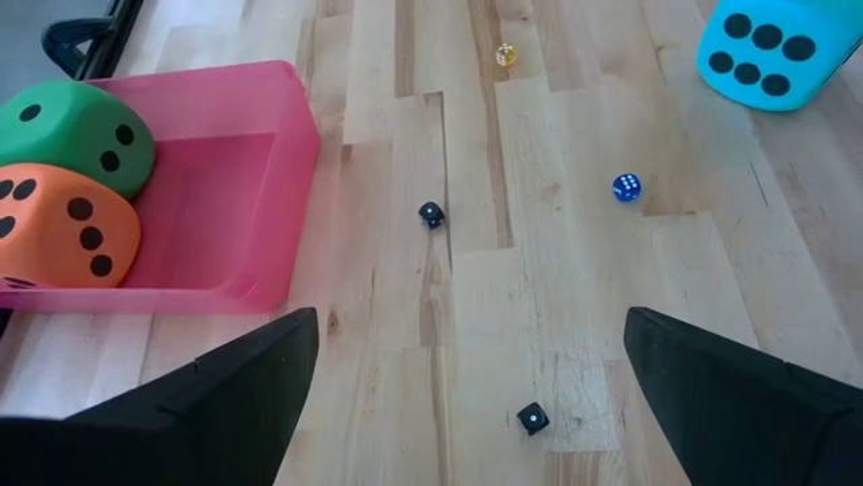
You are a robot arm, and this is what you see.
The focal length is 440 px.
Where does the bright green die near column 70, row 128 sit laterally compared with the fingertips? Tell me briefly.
28.1 cm to the left, approximately.
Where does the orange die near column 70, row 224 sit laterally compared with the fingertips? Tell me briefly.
26.2 cm to the left, approximately.
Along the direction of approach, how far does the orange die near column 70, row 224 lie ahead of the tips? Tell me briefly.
Estimated 18.7 cm.
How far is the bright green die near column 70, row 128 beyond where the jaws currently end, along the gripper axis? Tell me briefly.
About 23.3 cm along the axis.
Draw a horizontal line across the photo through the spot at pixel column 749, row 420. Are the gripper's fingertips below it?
No.
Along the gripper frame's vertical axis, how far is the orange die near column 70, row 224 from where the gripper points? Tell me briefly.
Shift 3.2 cm down.
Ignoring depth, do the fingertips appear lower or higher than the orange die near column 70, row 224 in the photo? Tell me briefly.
In the photo, the fingertips appear lower than the orange die near column 70, row 224.
